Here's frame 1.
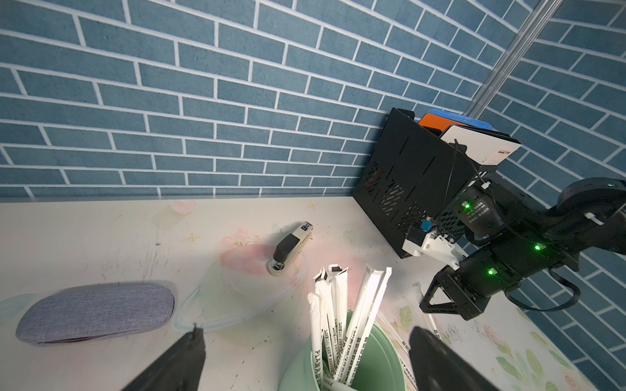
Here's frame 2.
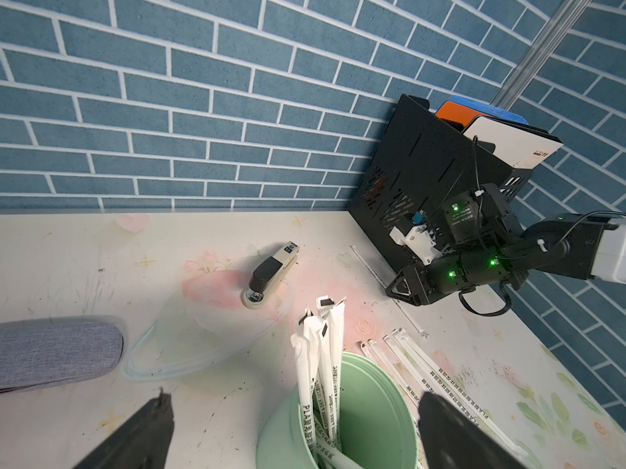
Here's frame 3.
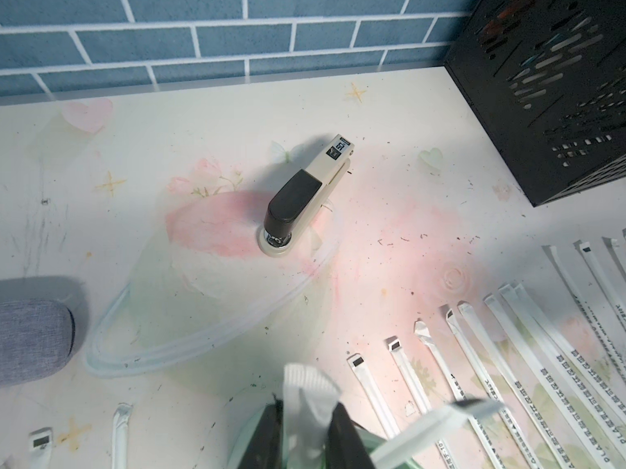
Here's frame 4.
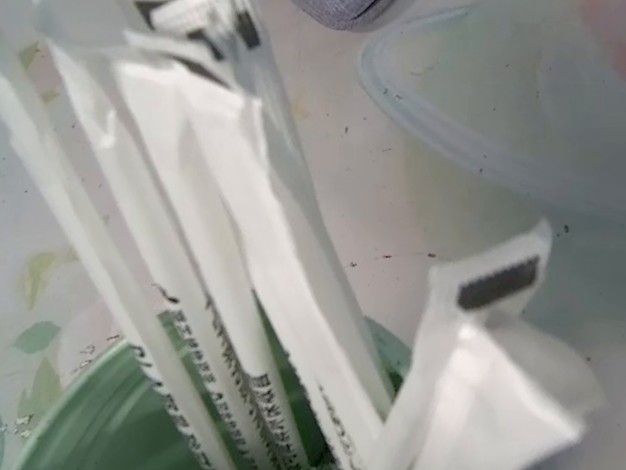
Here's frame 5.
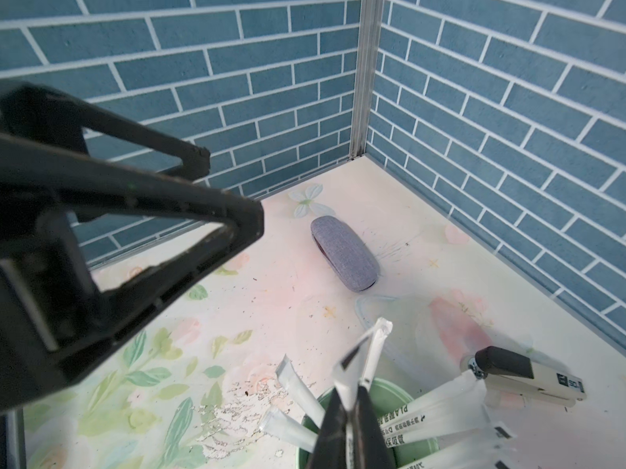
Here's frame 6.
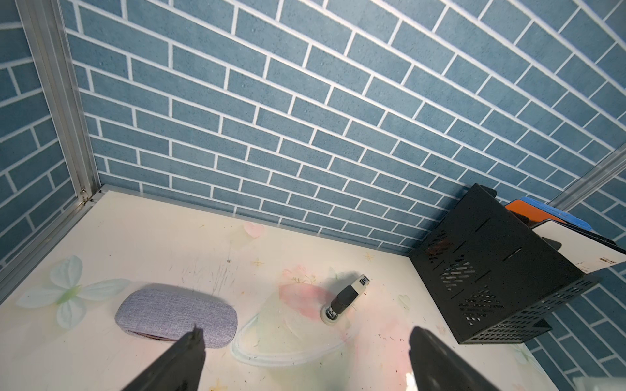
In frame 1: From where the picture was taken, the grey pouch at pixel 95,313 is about two hundred ninety-four millimetres away.
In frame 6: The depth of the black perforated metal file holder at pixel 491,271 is four hundred seventy-eight millimetres.
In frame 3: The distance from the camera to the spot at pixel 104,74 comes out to three hundred thirty-five millimetres.
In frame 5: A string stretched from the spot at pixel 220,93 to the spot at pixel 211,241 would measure four hundred sixty-six millimetres.
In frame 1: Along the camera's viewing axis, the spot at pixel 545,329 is five hundred fifty-eight millimetres out.
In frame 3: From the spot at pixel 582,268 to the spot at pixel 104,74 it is six hundred twenty-nine millimetres.
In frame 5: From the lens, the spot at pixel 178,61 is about four hundred thirty millimetres away.
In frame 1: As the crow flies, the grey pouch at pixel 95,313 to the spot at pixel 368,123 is six hundred forty-three millimetres.
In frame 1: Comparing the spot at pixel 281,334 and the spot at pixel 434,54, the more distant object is the spot at pixel 434,54.
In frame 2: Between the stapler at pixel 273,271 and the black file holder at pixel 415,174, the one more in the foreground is the stapler.
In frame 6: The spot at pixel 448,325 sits five hundred fifty millimetres from the camera.
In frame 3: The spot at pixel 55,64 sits three hundred eleven millimetres from the camera.
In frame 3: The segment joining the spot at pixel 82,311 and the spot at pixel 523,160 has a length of five hundred twenty-five millimetres.
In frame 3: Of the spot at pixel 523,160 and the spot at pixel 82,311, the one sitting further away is the spot at pixel 523,160.
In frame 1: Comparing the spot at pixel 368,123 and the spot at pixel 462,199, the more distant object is the spot at pixel 368,123.
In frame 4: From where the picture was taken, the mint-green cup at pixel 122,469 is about one hundred sixty-three millimetres away.
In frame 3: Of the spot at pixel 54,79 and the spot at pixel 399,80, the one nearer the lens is the spot at pixel 54,79.
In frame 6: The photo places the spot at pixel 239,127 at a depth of four hundred forty millimetres.
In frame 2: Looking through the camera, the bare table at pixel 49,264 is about three hundred forty-six millimetres away.
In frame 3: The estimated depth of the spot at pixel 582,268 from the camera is three hundred fifty-five millimetres.
